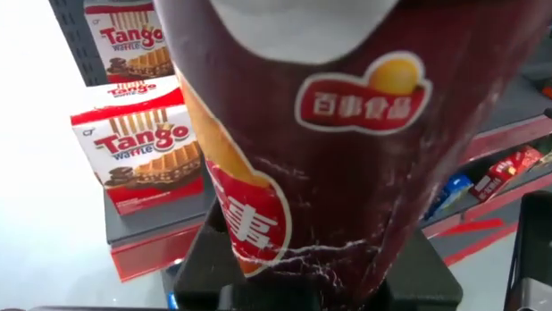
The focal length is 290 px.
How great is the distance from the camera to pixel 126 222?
13.10 inches

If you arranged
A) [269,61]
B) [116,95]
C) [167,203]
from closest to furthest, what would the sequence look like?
[269,61] < [116,95] < [167,203]

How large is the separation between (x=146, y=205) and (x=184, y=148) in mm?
89

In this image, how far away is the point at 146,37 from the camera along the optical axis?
1.374 ft

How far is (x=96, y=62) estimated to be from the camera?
41.8 cm

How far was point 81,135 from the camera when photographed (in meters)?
0.251

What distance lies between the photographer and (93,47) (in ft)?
1.347

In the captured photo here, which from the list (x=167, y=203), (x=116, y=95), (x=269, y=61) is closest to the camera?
(x=269, y=61)

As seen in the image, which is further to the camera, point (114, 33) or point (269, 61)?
point (114, 33)

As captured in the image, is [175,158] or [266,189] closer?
[266,189]

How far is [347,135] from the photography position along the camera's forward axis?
4.3cm

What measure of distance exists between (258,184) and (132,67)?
456 millimetres

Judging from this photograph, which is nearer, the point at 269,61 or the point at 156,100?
the point at 269,61

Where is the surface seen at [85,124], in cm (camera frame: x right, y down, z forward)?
(-16.1, -2.6, 24.7)

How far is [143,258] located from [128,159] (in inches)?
4.91

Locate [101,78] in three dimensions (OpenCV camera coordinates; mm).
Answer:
(-258, -114, 433)

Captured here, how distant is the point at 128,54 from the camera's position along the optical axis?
0.422m

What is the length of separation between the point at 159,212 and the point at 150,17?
268 mm

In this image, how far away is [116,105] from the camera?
0.852 feet

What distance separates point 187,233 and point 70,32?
319 mm

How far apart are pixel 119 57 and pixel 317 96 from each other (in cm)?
46.2

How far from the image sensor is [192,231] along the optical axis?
0.354 metres

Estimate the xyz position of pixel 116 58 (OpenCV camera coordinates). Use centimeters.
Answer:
(-22.7, -13.8, 41.8)
